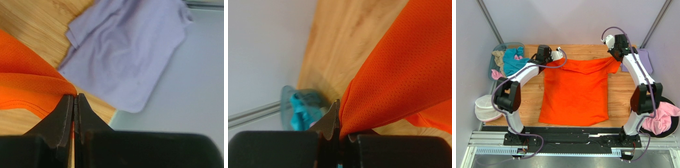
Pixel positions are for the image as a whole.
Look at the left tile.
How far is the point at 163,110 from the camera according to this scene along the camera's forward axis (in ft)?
1.52

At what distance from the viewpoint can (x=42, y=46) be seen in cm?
28.0

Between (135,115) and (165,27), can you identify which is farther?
(135,115)

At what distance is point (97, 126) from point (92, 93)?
0.892ft

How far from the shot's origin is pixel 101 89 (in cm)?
35.8

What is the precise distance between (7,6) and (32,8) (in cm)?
3.1

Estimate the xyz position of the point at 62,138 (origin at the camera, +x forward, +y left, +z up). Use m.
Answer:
(0.070, 0.017, -0.019)

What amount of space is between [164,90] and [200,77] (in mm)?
74

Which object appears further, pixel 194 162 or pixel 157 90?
pixel 157 90

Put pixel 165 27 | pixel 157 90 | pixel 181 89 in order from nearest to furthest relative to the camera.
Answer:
pixel 165 27
pixel 181 89
pixel 157 90

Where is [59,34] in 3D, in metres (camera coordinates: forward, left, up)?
(0.292, 0.075, 0.072)

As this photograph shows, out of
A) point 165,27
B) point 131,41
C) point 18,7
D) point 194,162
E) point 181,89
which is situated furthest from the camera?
point 181,89

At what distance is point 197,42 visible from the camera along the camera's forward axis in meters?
0.46

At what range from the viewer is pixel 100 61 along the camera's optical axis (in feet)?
1.09

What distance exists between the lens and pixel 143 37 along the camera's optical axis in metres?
0.36

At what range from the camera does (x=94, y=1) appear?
308 millimetres

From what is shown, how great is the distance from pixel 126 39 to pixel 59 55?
10.9 centimetres

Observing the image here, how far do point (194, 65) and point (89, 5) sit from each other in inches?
10.06

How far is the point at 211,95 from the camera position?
0.42 m

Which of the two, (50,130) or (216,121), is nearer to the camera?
(50,130)

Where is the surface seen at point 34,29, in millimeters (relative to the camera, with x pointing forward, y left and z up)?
(264, 103, 73)

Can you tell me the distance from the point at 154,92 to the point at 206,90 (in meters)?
0.10

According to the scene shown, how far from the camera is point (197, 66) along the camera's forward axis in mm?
448
